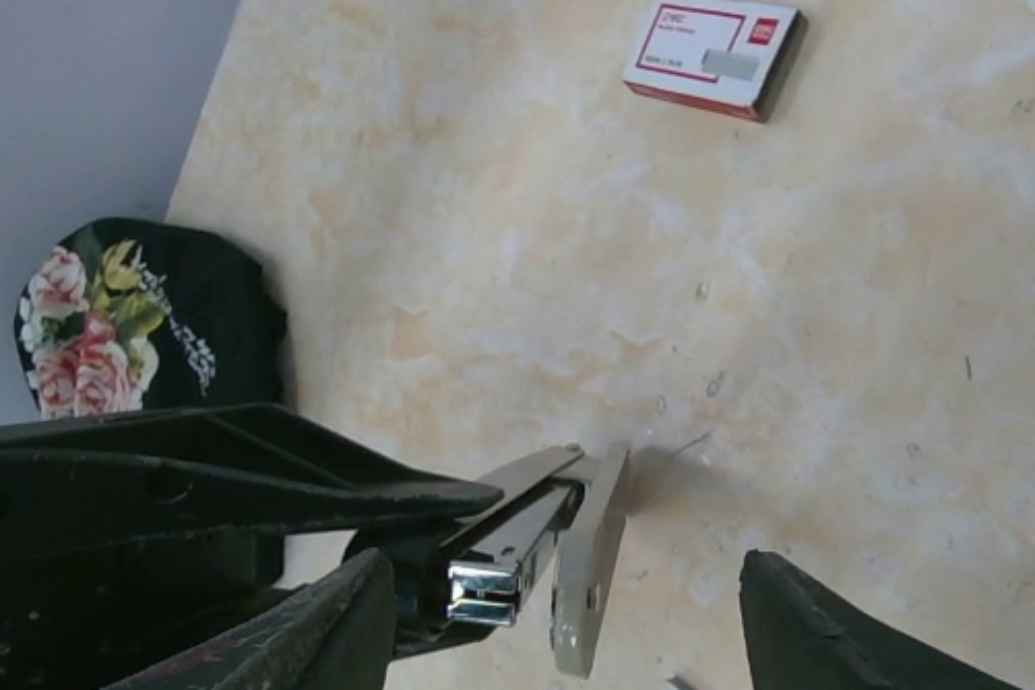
Operator: What would you say the width of the red-and-white box located at (709,54) is? Round it. Don't use digits.
Robot: four centimetres
Operator: What depth does the camera see the red-and-white box located at (709,54) at? Round it. Don't use digits.
Robot: thirty-one centimetres
